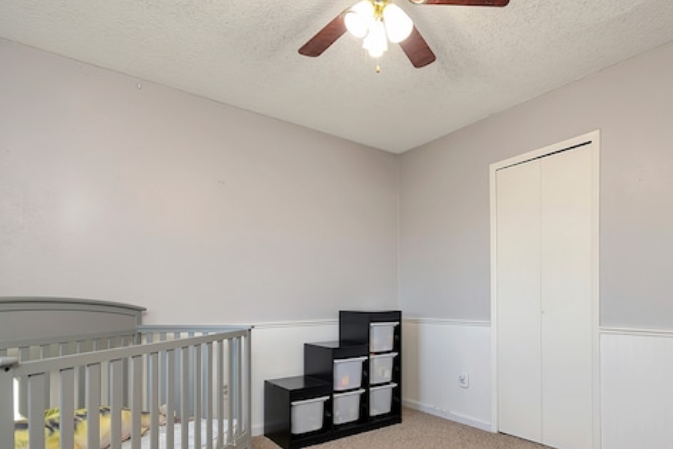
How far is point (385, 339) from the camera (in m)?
3.371
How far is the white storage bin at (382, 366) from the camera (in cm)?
333.7
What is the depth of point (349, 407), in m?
3.105
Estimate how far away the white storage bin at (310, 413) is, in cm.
286.5
